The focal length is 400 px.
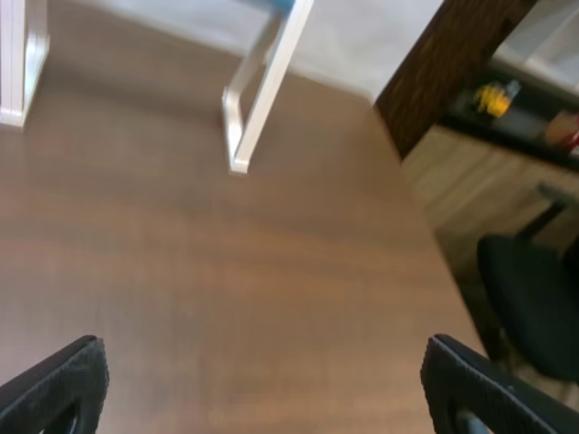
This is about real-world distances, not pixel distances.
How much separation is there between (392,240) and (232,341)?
0.334 meters

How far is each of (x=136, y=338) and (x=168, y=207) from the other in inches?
6.50

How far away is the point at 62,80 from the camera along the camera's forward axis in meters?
0.512

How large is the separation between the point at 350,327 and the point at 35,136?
1.460 feet

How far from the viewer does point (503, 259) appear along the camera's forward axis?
1329 mm

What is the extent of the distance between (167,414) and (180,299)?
113 mm

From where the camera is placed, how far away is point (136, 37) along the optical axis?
0.638 m

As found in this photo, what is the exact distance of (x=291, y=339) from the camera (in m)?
0.453

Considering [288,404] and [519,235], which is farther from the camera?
[519,235]

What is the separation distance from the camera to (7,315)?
13.00 inches

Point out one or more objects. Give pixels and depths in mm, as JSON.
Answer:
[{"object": "black chair", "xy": [568, 303], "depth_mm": 1353}]

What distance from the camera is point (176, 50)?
668 millimetres

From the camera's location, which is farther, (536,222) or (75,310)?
(536,222)

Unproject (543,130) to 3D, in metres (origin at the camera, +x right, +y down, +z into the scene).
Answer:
(0.815, -0.278, 1.321)

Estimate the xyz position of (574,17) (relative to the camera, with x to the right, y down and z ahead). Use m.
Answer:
(0.758, -0.533, 1.103)

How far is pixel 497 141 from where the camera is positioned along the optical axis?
47.96 inches

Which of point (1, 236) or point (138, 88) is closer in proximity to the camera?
point (1, 236)

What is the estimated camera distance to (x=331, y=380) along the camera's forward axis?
0.447 meters
